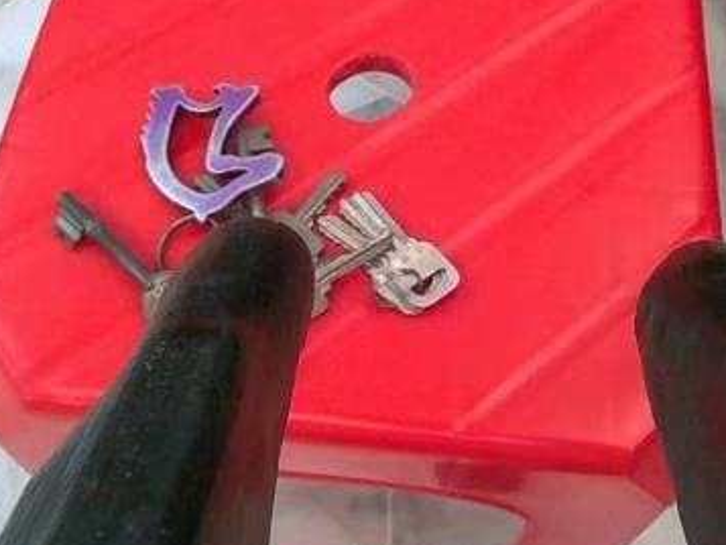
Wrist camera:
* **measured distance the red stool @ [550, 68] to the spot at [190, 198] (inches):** 5.7
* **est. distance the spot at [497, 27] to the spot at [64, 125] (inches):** 6.7
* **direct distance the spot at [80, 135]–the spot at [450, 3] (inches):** 6.0
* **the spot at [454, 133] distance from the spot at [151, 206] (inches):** 4.4
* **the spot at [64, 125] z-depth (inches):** 12.1
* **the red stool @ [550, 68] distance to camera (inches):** 12.4
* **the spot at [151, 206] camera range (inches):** 11.3
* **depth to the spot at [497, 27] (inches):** 12.7
